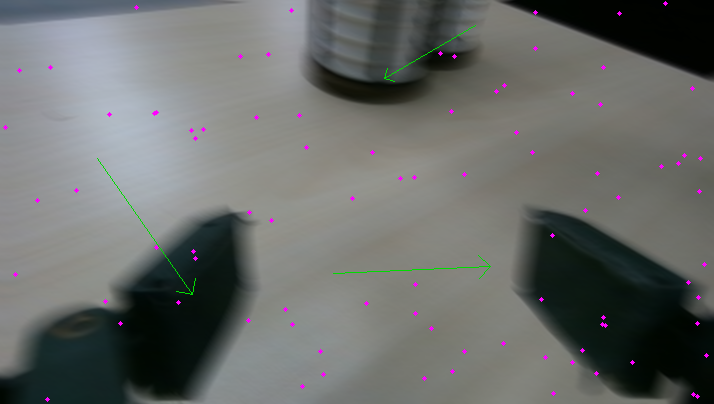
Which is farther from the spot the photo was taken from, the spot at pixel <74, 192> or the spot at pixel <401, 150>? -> the spot at pixel <401, 150>
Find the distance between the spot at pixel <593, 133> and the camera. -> about 30.4cm
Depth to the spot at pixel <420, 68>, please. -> about 32.8cm
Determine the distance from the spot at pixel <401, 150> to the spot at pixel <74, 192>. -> about 20.1cm
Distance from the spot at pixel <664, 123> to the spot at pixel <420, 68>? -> about 22.7cm
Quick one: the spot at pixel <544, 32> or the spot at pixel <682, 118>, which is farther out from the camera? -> the spot at pixel <544, 32>
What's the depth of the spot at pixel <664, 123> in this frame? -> about 32.9cm
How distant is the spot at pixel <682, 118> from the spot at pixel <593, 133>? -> about 11.5cm
